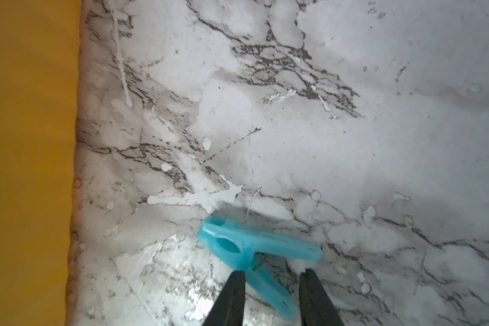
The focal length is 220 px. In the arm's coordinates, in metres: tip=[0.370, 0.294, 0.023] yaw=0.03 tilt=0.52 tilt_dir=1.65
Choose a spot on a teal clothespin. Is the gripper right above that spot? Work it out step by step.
Teal clothespin: pixel (239, 241)
Going straight down, the gripper lands at: (274, 275)
Offset right in the picture ≈ -0.017 m
Offset up in the picture ≈ 0.017 m
Picture right, in the arm's axes = (cos(yaw), sin(yaw)) = (cos(0.03), sin(0.03)) = (1.000, 0.030)
Picture up, in the arm's axes = (-sin(yaw), cos(yaw)) = (-0.030, 1.000)
Move = offset right × picture right + offset up × picture up = -0.017 × (1.000, 0.030) + 0.017 × (-0.030, 1.000) = (-0.018, 0.016) m
Goal = tip + move = (0.370, 0.294) + (-0.018, 0.016) = (0.352, 0.310) m
Distance to move = √((-0.018)² + 0.016²) = 0.024 m
Lined up (within 0.02 m)? 0.024 ≥ 0.02, so no
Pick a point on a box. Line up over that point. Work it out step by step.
Box: pixel (22, 141)
Going straight down, the gripper lands at: (274, 275)
Offset right in the picture ≈ -0.093 m
Offset up in the picture ≈ 0.056 m
Picture right, in the arm's axes = (cos(yaw), sin(yaw)) = (cos(0.03), sin(0.03)) = (1.000, 0.030)
Picture up, in the arm's axes = (-sin(yaw), cos(yaw)) = (-0.030, 1.000)
Move = offset right × picture right + offset up × picture up = -0.093 × (1.000, 0.030) + 0.056 × (-0.030, 1.000) = (-0.095, 0.053) m
Goal = tip + move = (0.370, 0.294) + (-0.095, 0.053) = (0.275, 0.347) m
Distance to move = √((-0.095)² + 0.053²) = 0.109 m
Lined up already (within 0.02 m)? 0.109 ≥ 0.02, so no
